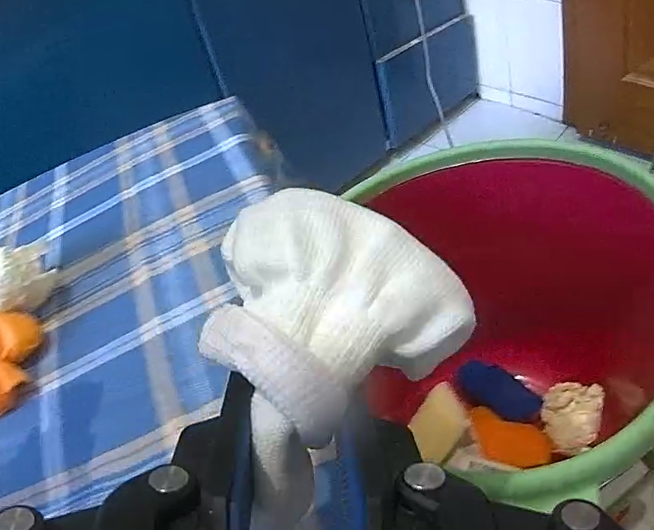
farther from viewpoint pixel (312, 280) vs pixel (426, 518): pixel (312, 280)
less depth (the white sock seen at (344, 292) vs pixel (589, 383)): the white sock seen at (344, 292)
